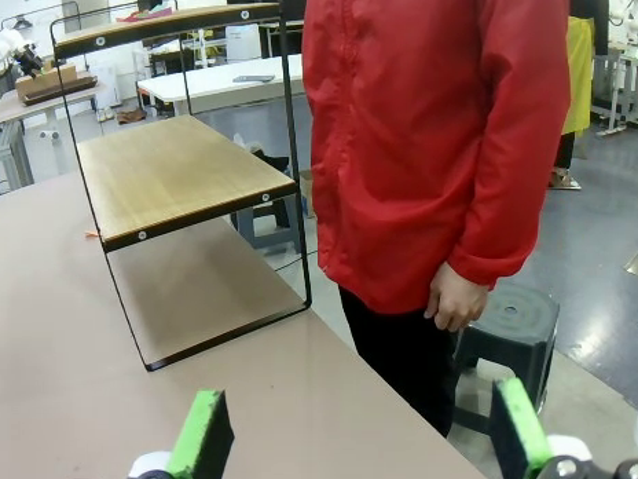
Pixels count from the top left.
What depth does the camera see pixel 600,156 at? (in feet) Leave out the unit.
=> 11.1
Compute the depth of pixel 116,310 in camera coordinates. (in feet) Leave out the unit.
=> 2.0
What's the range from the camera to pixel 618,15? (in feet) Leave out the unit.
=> 12.4
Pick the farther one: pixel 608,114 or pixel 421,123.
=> pixel 608,114
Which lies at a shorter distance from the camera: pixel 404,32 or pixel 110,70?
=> pixel 404,32
